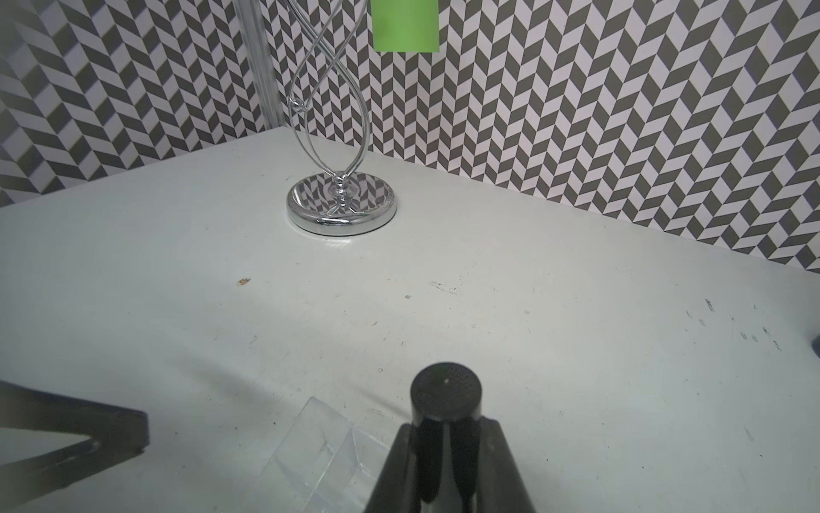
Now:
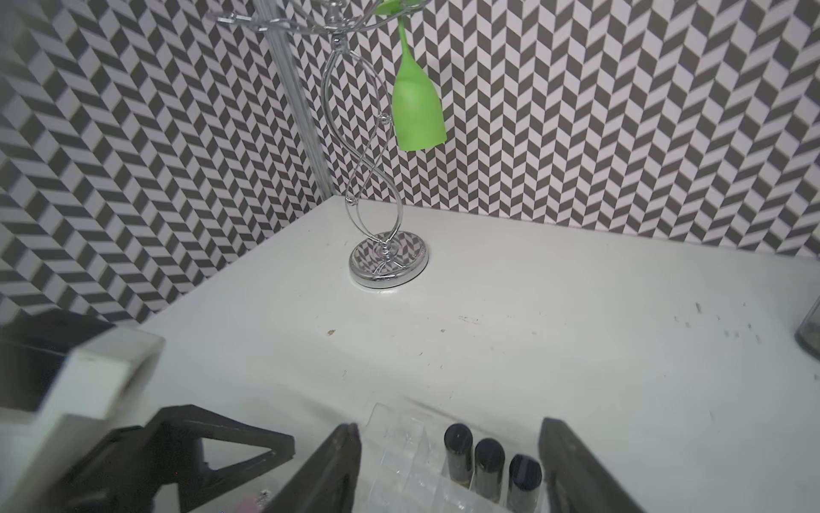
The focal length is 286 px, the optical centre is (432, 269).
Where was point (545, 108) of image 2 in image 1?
[558, 51]
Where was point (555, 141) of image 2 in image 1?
[562, 97]
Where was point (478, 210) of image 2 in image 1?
[459, 172]
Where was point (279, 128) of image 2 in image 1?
[212, 14]
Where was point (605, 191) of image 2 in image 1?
[607, 168]
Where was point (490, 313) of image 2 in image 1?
[469, 284]
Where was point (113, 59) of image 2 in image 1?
out of view
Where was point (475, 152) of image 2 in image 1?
[466, 97]
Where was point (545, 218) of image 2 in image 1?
[534, 192]
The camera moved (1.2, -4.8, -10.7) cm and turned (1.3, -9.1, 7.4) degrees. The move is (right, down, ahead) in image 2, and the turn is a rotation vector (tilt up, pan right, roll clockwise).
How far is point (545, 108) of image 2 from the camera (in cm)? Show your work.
Same point in image 1: (558, 51)
Lens distortion: small, but non-square pixels can throw off triangulation
Depth ≈ 48.9 cm
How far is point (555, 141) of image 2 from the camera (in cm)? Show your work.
Same point in image 1: (562, 97)
Lens distortion: small, but non-square pixels can throw off triangulation
Depth ≈ 51.0 cm
